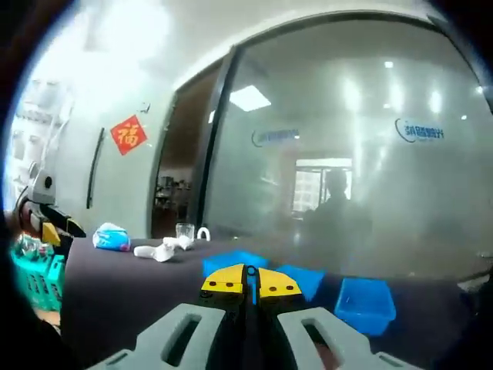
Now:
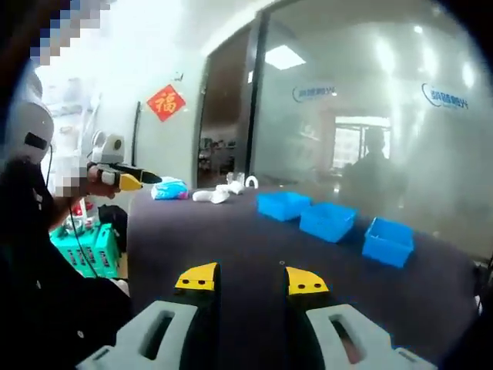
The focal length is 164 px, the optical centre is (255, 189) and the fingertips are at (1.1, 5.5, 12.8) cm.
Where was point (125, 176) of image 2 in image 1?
[46, 226]
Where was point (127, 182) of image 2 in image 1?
[48, 233]
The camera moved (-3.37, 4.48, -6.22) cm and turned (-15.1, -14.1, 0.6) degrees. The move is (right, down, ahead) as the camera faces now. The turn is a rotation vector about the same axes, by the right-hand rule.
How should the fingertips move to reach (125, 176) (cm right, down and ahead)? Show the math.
Same point in image 1: (46, 226)
Lens distortion: too large to triangulate
Estimated depth ≈ 21.7 cm
Right of the camera ≈ -22.6 cm
Down from the camera ≈ -2.2 cm
From the fingertips = (right, down, depth) − fingertips = (-22.6, -2.2, 21.7) − (1.1, 5.5, 12.8) = (-23.7, -7.7, 8.9) cm
Between the fingers? no
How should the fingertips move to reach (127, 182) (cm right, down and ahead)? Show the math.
Same point in image 1: (48, 233)
Lens distortion: too large to triangulate
Estimated depth ≈ 22.0 cm
Right of the camera ≈ -22.2 cm
Down from the camera ≈ -1.3 cm
From the fingertips = (right, down, depth) − fingertips = (-22.2, -1.3, 22.0) − (1.1, 5.5, 12.8) = (-23.3, -6.8, 9.2) cm
Between the fingers? no
